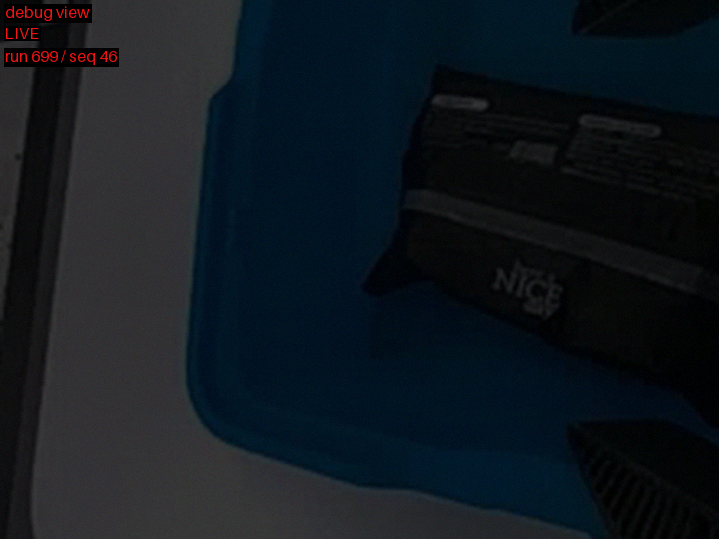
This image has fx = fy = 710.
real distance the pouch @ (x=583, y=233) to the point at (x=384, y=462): 3.6 inches
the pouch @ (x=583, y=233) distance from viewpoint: 8.6 inches
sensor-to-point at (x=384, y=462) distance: 8.2 inches
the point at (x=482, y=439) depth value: 8.3 inches
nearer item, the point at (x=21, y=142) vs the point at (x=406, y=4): the point at (x=406, y=4)
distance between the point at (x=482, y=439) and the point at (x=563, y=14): 6.1 inches
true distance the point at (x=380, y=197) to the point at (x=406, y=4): 3.2 inches
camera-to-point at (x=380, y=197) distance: 11.4 inches
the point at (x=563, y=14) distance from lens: 10.2 inches
